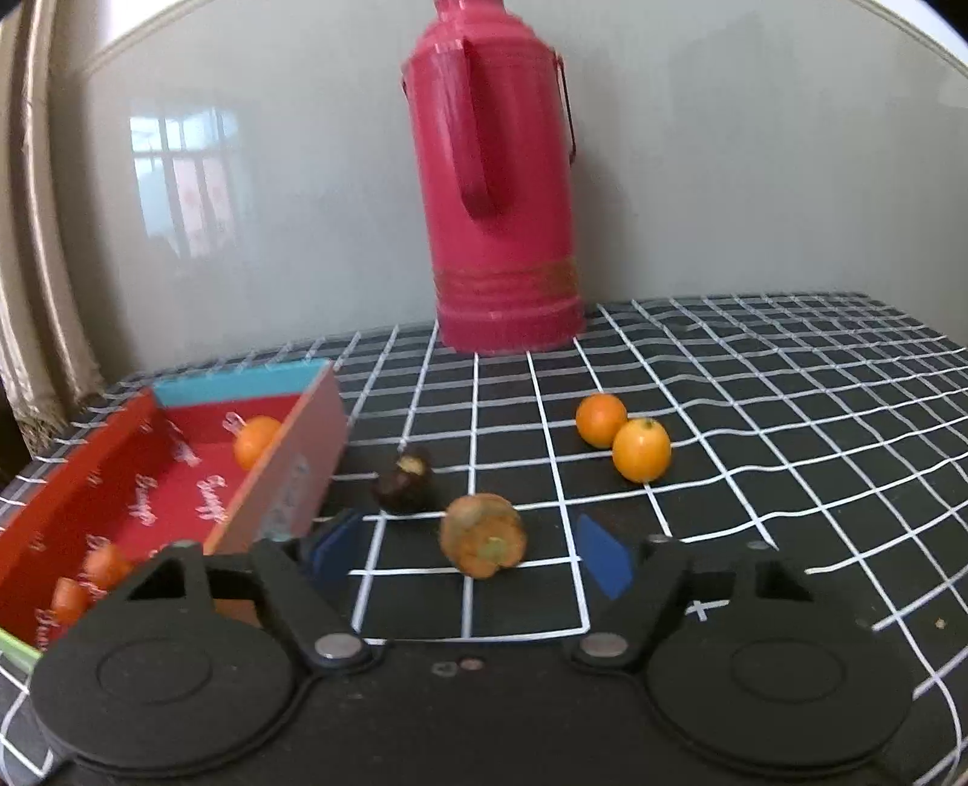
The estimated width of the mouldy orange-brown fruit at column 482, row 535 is 4 centimeters.
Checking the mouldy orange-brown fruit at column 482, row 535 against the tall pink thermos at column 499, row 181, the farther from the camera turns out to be the tall pink thermos.
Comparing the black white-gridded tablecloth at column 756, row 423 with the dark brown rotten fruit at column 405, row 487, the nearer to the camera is the dark brown rotten fruit.
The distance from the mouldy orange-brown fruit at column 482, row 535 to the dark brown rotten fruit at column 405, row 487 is 6 centimeters.
